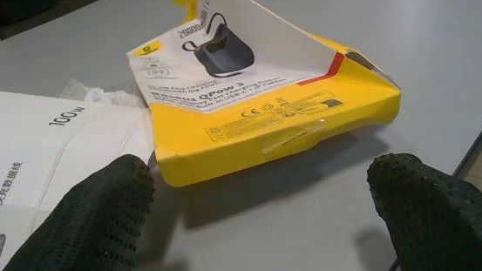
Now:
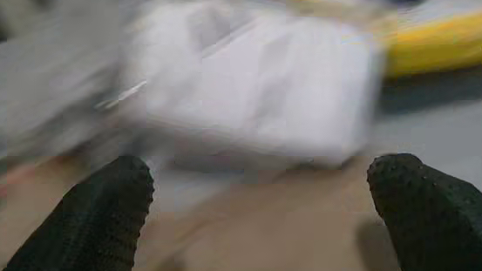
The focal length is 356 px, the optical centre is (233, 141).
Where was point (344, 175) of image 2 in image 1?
out of view
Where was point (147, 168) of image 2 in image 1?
on the gripper
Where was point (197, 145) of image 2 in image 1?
out of view
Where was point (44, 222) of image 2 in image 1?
on the gripper
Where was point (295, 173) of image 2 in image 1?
out of view
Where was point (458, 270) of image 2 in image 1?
on the gripper
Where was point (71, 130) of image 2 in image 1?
out of view
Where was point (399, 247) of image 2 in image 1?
on the gripper
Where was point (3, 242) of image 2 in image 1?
out of view
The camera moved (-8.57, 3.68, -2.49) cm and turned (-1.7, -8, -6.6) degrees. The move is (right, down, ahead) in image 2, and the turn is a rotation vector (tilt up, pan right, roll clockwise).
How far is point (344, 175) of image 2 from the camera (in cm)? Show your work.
Match in image 1: out of view, so can't triangulate
Depth by eye ≈ 14.7 cm
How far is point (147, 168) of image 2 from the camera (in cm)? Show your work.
Match in image 1: it moves with the camera, so can't triangulate
Depth by eye ≈ 10.2 cm
